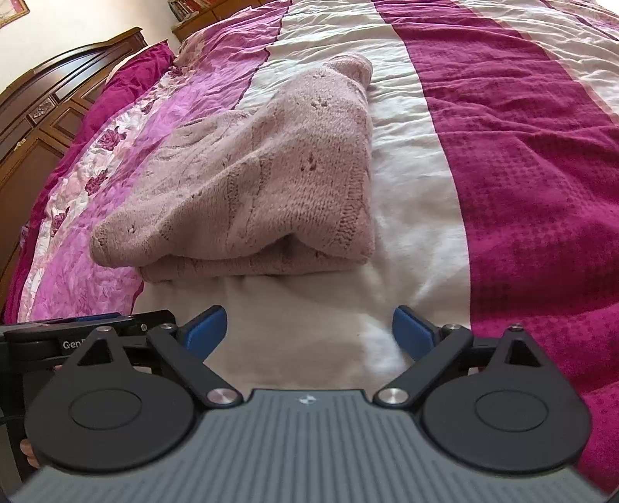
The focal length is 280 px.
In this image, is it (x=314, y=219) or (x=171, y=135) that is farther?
(x=171, y=135)

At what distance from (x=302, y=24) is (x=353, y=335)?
81.1cm

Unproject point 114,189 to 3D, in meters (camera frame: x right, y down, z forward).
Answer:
(-0.405, -0.110, 0.498)

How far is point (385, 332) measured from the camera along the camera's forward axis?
5.65 inches

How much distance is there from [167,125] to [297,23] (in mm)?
463

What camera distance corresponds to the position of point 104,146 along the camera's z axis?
2.371 feet

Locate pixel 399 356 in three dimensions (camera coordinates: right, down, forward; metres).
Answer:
(0.046, 0.057, 0.132)

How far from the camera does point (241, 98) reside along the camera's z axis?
17.80 inches

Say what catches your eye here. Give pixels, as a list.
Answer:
- dark wooden headboard [42, 112]

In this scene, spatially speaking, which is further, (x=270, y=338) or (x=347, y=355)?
(x=270, y=338)

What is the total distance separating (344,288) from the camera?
16.5 centimetres

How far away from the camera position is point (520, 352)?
0.221ft

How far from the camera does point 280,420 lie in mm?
49

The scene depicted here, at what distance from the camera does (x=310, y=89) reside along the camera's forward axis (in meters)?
0.18

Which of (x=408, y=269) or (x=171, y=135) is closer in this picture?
(x=408, y=269)

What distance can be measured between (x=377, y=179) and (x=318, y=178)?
0.07m

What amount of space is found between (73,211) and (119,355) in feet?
2.37

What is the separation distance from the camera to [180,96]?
69.4 centimetres
